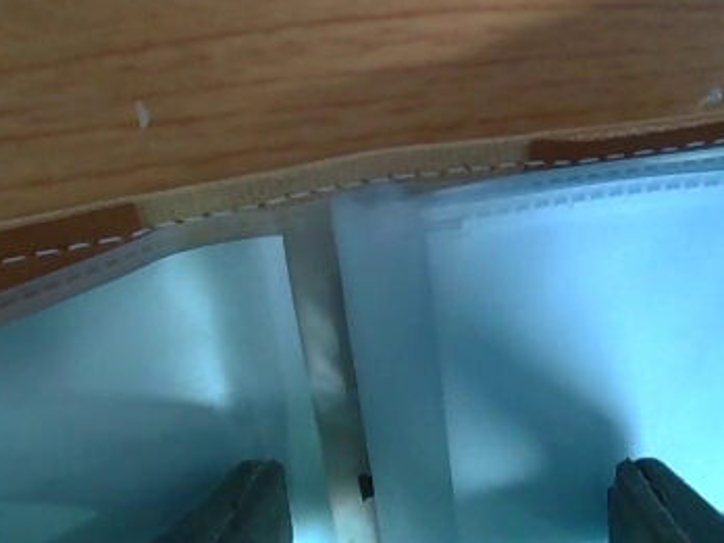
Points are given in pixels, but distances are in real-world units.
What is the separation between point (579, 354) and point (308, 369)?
0.034 metres

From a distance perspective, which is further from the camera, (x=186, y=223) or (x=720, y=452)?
(x=720, y=452)

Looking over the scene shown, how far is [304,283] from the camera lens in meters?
0.095

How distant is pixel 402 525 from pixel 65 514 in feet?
0.131

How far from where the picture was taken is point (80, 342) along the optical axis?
0.088 metres

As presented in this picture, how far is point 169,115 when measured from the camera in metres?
0.087

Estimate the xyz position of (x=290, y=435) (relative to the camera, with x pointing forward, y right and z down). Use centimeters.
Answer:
(9.9, -0.8, 1.9)

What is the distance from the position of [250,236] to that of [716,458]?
0.074 metres

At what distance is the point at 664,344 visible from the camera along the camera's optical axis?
0.350ft

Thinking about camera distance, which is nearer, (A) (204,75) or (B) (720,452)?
(A) (204,75)

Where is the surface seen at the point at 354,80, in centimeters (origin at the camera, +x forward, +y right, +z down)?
(9.3, -0.1, -2.2)

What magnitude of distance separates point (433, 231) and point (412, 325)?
1.2cm

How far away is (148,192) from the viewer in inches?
3.49

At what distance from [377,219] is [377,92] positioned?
15 millimetres

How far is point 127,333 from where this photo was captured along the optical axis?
90 mm

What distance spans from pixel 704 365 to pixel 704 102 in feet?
0.120

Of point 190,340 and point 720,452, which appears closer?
point 190,340

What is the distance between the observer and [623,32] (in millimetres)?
102

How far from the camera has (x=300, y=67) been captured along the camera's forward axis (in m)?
0.090

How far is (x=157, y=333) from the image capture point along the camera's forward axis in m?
0.091

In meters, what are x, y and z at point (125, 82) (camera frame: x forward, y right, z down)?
(0.085, -0.024, -0.020)
